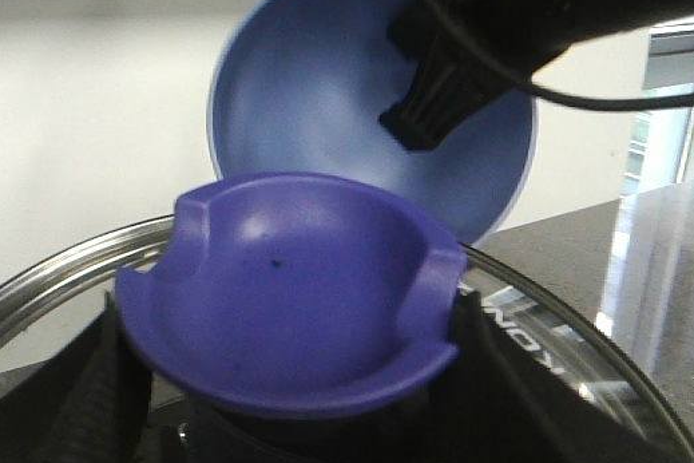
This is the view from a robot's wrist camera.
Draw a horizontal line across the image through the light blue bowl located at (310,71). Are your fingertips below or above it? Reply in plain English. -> The fingertips appear below the light blue bowl located at (310,71) in the image.
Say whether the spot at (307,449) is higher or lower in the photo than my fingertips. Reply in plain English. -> In the photo, the spot at (307,449) appears lower than the fingertips.
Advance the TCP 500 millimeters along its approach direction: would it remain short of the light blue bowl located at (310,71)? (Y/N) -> N.
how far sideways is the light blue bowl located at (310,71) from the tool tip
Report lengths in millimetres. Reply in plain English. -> It's 10 millimeters right.
